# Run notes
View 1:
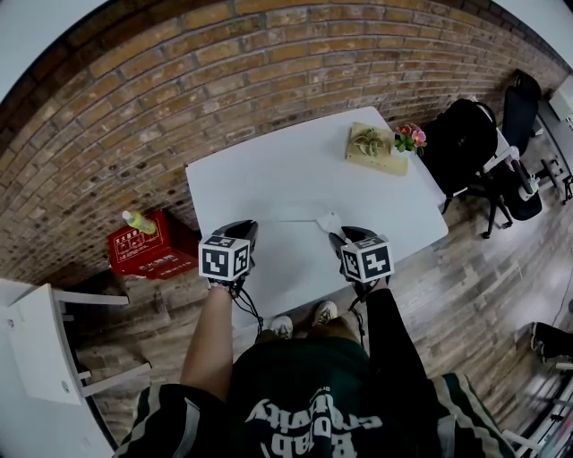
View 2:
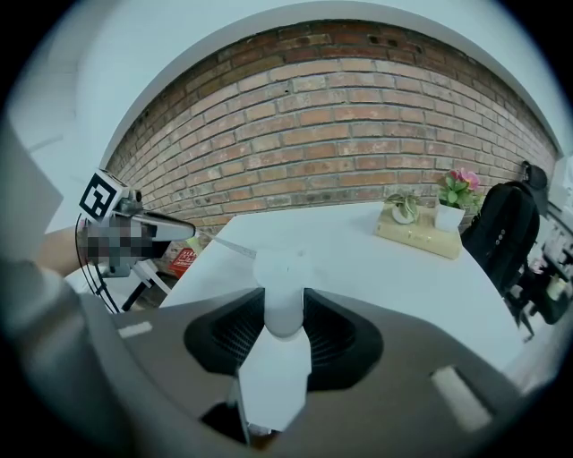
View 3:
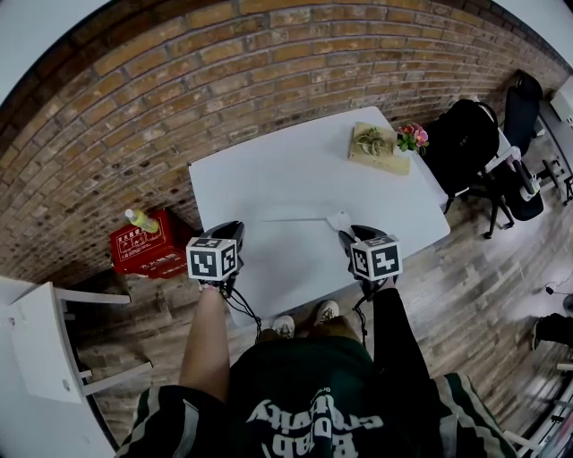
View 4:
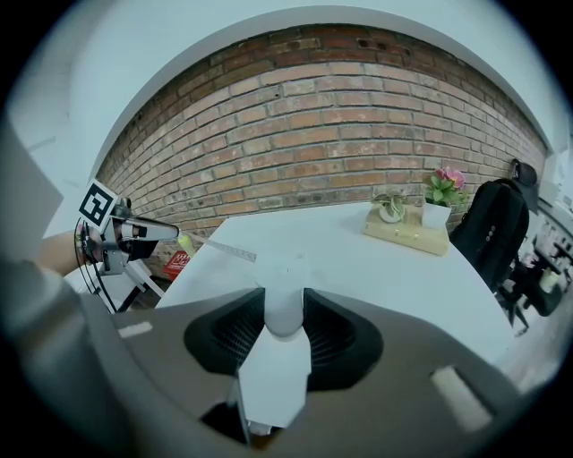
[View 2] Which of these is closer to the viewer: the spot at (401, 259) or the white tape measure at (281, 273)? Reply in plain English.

Pretty sure it's the white tape measure at (281, 273).

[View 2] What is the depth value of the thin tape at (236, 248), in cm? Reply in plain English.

The depth is 39 centimetres.

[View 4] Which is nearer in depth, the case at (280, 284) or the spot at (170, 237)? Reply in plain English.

It looks like the case at (280, 284) is nearer.

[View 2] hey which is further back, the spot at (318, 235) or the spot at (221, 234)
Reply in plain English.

The spot at (221, 234) lies farther out.

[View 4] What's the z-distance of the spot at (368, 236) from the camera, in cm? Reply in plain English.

The camera is 34 centimetres from the spot at (368, 236).

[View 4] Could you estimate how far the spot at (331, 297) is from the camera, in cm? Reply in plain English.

8 centimetres, roughly.

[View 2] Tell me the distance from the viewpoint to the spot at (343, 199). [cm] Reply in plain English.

Around 51 centimetres.

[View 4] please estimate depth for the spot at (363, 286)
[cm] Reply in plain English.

Somewhere near 23 centimetres.

